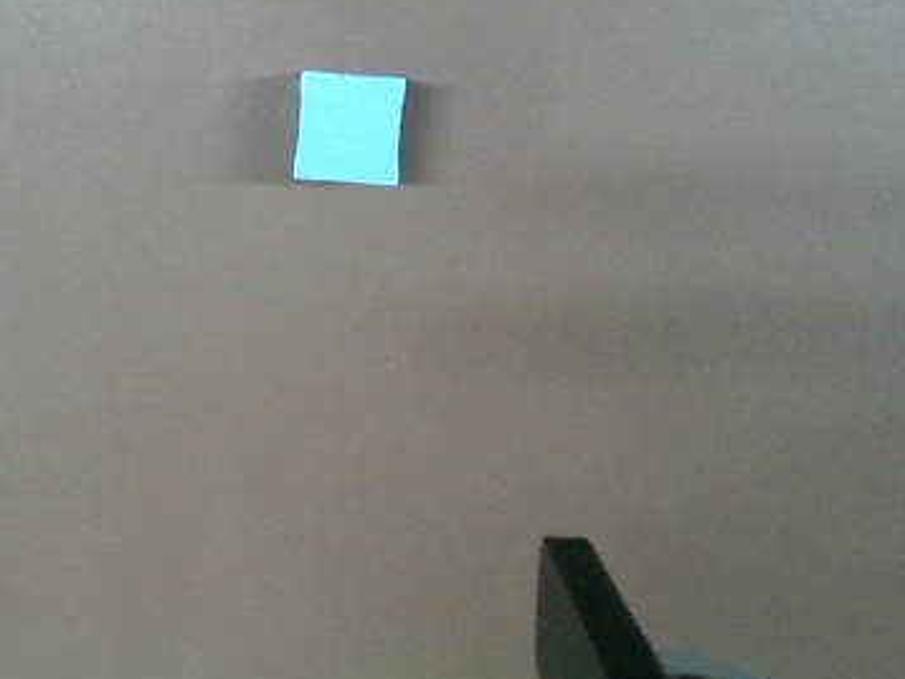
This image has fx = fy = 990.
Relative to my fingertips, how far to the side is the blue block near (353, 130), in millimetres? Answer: right by 33 mm
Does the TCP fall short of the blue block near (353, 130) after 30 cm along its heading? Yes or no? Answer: yes
